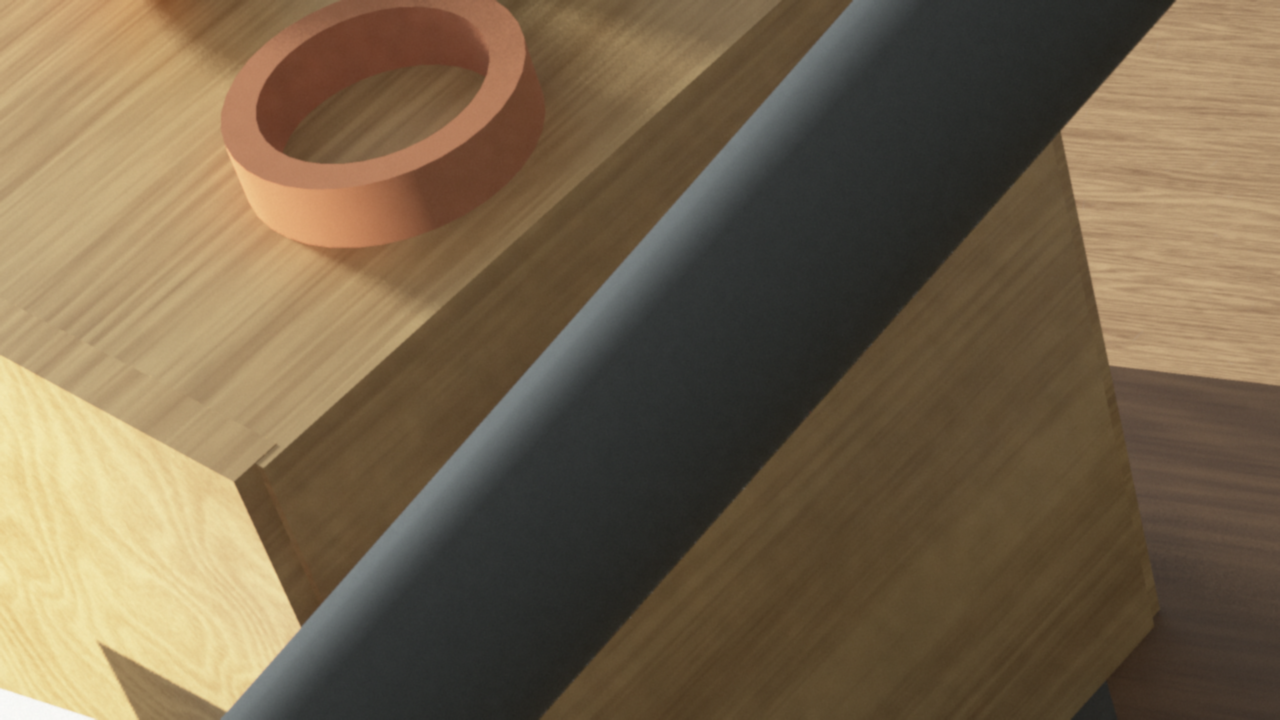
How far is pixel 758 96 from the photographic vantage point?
1079 millimetres

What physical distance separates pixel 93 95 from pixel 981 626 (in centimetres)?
39.9

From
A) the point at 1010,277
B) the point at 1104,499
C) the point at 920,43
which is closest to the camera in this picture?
the point at 920,43

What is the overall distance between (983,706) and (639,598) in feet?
2.161

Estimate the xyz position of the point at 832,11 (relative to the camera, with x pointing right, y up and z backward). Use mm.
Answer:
(62, 113, -1093)

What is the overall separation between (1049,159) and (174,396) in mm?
364

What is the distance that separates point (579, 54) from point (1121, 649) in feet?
1.386

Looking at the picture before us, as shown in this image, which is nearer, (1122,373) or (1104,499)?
(1104,499)

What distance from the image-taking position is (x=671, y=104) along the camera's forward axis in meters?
1.049

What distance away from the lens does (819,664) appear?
1214 millimetres

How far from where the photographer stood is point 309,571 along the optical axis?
39.37 inches

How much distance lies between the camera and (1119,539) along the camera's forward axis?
1.340 meters

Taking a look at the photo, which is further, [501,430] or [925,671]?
[925,671]

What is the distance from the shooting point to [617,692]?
3.709 ft

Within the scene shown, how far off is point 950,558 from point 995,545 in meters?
0.028

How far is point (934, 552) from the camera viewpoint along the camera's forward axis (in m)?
1.244

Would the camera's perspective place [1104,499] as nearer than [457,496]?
No

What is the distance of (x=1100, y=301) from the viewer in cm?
272.6

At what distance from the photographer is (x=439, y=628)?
653 mm

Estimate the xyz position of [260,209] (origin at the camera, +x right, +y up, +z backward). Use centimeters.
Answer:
(-11.8, 4.7, -104.8)

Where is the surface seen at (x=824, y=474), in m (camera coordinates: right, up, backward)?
(0.064, -0.040, -1.176)

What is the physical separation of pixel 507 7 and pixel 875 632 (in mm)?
282

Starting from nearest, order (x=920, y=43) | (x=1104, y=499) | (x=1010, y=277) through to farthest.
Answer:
(x=920, y=43) → (x=1010, y=277) → (x=1104, y=499)
